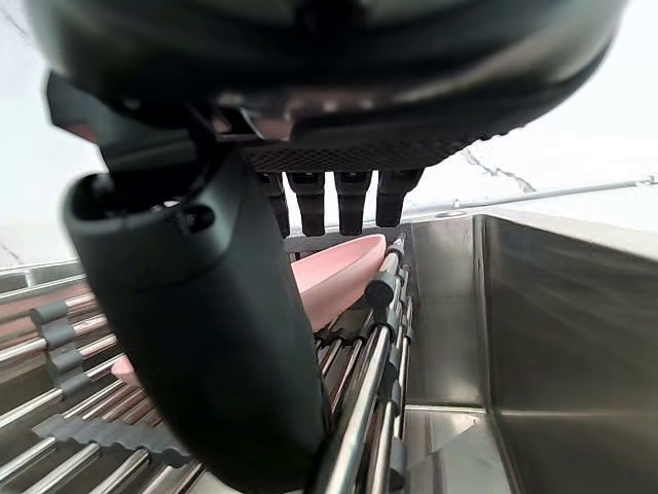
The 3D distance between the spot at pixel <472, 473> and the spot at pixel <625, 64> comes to 45 cm.
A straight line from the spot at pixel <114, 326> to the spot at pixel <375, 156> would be 6 cm long.
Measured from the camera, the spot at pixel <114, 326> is 5 cm away.
